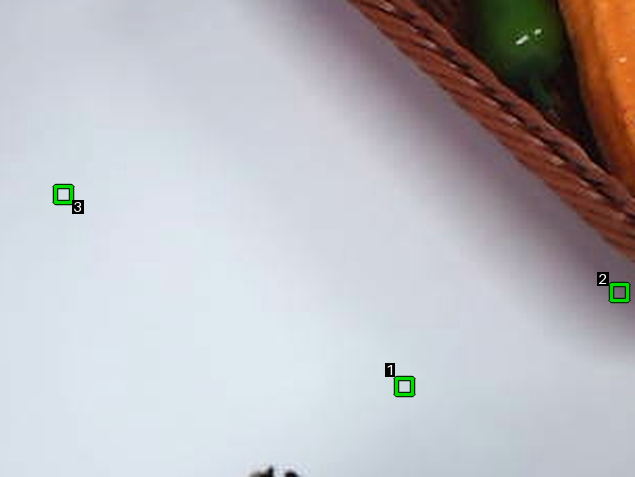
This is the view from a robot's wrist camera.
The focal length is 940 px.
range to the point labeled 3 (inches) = 16.1
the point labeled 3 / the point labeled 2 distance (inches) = 9.1
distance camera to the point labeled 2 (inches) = 13.2
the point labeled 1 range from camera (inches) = 13.0
